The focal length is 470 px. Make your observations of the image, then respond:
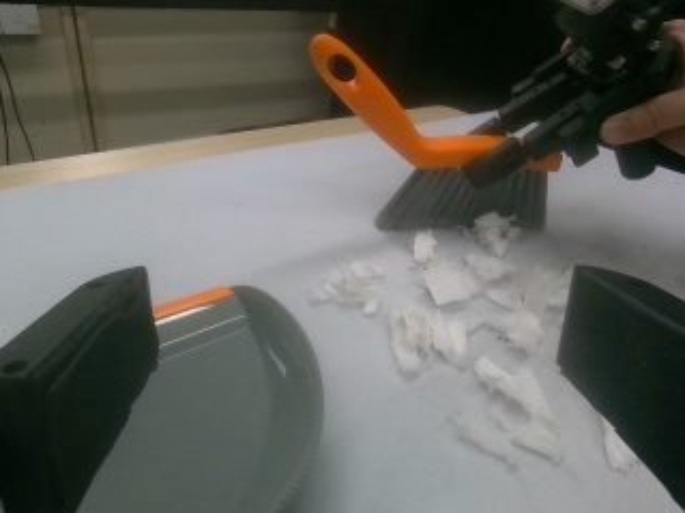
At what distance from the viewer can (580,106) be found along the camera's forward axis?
0.994 ft

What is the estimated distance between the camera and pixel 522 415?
231 millimetres

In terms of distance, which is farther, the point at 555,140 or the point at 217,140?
the point at 217,140

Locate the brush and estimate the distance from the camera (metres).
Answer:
[436,162], 0.329 metres

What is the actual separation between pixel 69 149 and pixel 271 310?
1369mm

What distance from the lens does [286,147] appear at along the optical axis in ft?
1.580

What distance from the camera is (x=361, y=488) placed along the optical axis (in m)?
0.187

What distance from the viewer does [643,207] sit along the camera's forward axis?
1.535 feet

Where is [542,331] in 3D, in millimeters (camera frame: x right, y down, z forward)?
(118, 45, 284)

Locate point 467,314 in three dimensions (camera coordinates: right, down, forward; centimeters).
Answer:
(7.5, 3.5, 29.0)

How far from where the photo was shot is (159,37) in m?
1.340

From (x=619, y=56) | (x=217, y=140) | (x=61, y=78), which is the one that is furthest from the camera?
(x=61, y=78)

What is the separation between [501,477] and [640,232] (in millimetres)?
311

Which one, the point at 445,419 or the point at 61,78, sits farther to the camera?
the point at 61,78

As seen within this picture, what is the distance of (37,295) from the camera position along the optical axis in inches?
9.92

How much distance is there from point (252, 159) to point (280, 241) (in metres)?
0.147

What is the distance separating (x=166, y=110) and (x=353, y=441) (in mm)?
1476

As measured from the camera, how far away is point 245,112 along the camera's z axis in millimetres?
1618
